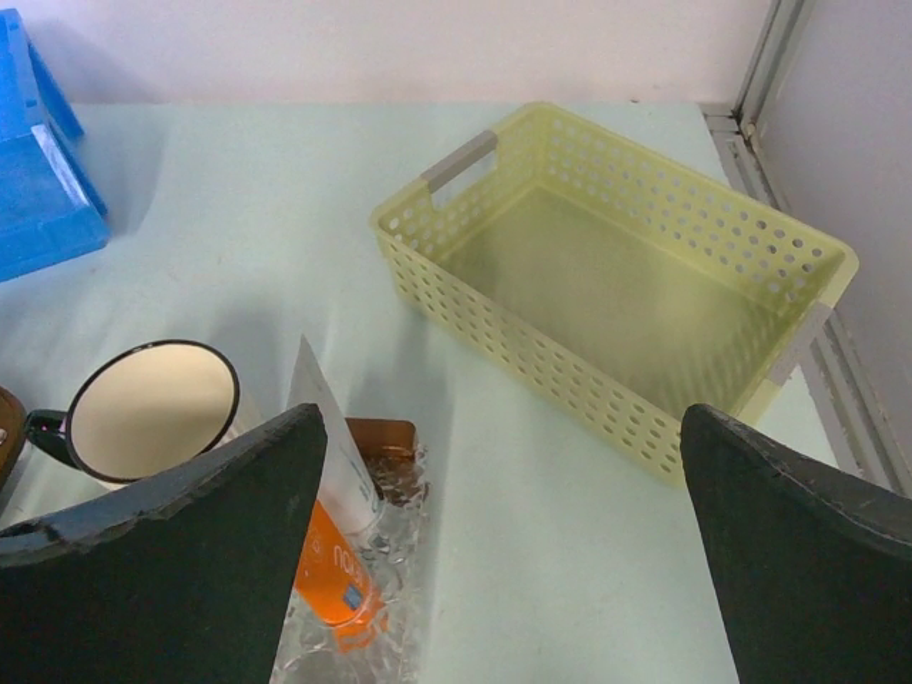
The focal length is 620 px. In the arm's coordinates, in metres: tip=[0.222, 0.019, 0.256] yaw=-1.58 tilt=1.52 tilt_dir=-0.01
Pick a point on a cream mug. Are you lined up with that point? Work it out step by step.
Cream mug: at (158, 406)
Where the gripper would land if it went straight down: (507, 631)
Gap right in the image ~ -0.206 m
Gap up in the image ~ 0.109 m
Image right, in the arm's axes = (cos(yaw), sin(yaw)) = (cos(-1.58), sin(-1.58)) = (-0.009, -1.000)
Image up, in the arm's axes = (-sin(yaw), cos(yaw)) = (1.000, -0.009)
Move = gap right * image right + gap up * image up = -0.206 * (-0.009, -1.000) + 0.109 * (1.000, -0.009) = (0.111, 0.205) m
Goal = tip + move = (0.222, 0.019) + (0.111, 0.205) = (0.333, 0.224) m
Length of the move = sqrt(0.111**2 + 0.205**2) = 0.233 m
Lined up (within 0.02 m)? 0.233 >= 0.02, so no
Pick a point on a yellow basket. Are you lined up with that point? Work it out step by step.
Yellow basket: at (620, 278)
Where the gripper would land if it went straight down: (507, 631)
Gap right in the image ~ 0.097 m
Gap up in the image ~ 0.272 m
Image right, in the arm's axes = (cos(yaw), sin(yaw)) = (cos(-1.58), sin(-1.58)) = (-0.009, -1.000)
Image up, in the arm's axes = (-sin(yaw), cos(yaw)) = (1.000, -0.009)
Move = gap right * image right + gap up * image up = 0.097 * (-0.009, -1.000) + 0.272 * (1.000, -0.009) = (0.271, -0.099) m
Goal = tip + move = (0.222, 0.019) + (0.271, -0.099) = (0.493, -0.080) m
Length of the move = sqrt(0.271**2 + (-0.099)**2) = 0.289 m
Lined up (within 0.02 m)? 0.289 >= 0.02, so no
